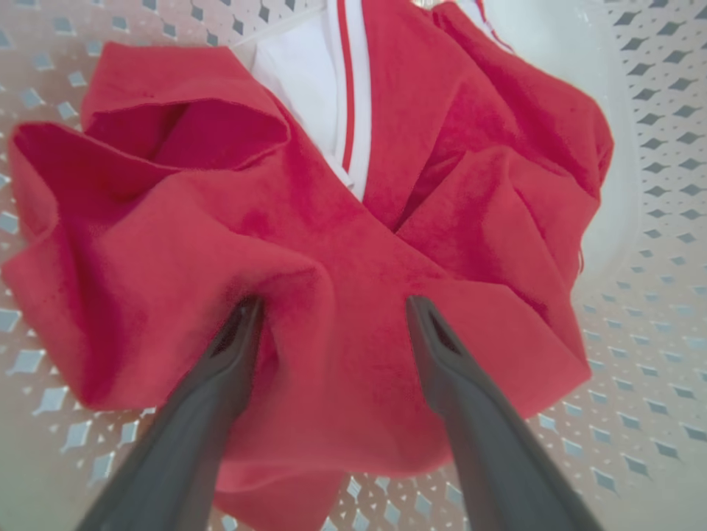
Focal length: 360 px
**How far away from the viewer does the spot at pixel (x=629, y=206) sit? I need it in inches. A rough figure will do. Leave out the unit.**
7

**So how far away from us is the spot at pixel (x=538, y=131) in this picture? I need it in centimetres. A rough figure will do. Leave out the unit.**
14

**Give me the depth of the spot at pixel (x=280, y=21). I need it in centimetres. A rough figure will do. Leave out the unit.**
14

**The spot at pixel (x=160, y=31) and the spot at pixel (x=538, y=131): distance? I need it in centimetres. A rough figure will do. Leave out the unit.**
15

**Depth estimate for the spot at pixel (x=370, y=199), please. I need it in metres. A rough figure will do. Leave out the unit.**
0.15

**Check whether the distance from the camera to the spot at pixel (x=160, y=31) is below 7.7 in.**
yes

